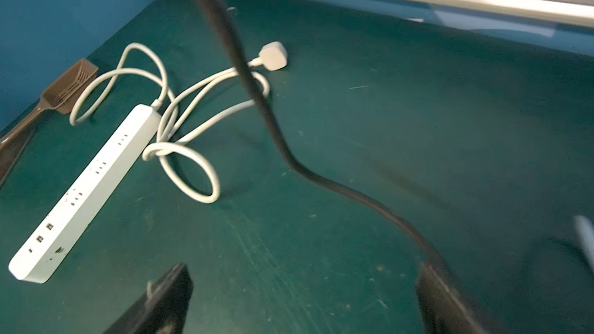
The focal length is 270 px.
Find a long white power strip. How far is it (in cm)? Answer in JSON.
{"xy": [38, 258], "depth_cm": 30.5}
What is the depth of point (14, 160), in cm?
45.2
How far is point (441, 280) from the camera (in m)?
0.077
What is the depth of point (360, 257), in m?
0.242
